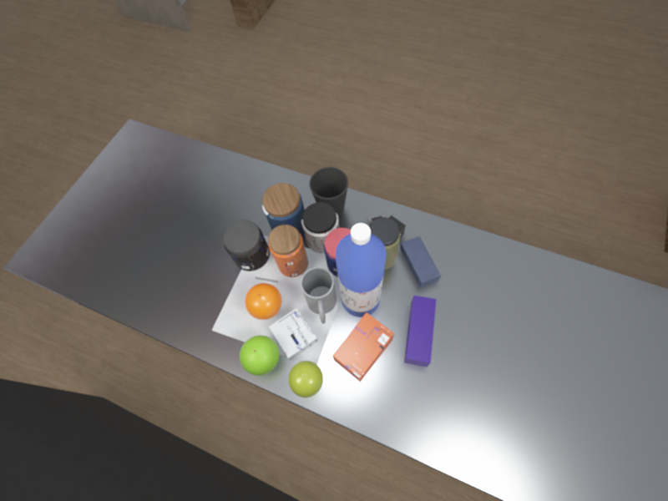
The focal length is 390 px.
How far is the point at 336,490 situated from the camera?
1.34m

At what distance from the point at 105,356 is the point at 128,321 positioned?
87.4cm

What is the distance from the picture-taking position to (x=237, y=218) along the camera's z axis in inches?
39.55

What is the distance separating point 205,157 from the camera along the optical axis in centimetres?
110.1

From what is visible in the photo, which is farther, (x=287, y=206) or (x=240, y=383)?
(x=240, y=383)

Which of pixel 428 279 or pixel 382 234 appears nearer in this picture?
pixel 382 234

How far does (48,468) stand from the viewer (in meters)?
0.66

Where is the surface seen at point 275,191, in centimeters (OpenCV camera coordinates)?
(-12.9, -12.9, 85.9)

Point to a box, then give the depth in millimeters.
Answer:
(363, 346), 782 millimeters

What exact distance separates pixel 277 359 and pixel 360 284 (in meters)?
0.25

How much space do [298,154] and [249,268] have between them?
121.4 cm

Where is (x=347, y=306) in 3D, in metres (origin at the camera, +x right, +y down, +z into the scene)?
(0.029, 0.118, 0.829)

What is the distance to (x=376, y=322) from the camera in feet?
2.63

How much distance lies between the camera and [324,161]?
77.57 inches

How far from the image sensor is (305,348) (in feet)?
2.73

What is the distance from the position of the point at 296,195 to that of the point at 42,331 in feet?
4.86

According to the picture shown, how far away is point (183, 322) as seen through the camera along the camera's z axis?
2.915 feet

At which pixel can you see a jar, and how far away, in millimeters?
(288, 250), 803 millimeters

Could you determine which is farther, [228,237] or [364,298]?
[228,237]
